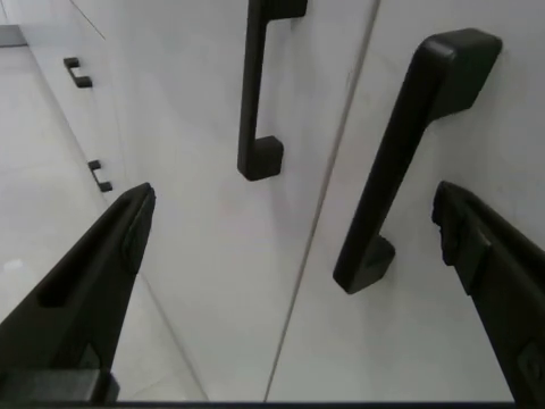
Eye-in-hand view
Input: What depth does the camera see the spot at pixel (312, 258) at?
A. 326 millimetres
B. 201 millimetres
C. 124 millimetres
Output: B. 201 millimetres
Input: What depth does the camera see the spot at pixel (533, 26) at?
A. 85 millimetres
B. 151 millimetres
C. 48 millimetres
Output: A. 85 millimetres
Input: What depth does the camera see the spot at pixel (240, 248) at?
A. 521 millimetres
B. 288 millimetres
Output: B. 288 millimetres
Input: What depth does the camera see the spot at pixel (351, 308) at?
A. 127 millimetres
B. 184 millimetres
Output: B. 184 millimetres
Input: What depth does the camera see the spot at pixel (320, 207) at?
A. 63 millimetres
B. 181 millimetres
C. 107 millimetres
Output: B. 181 millimetres
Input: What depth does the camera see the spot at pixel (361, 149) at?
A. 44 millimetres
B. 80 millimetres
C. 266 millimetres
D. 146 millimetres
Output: D. 146 millimetres
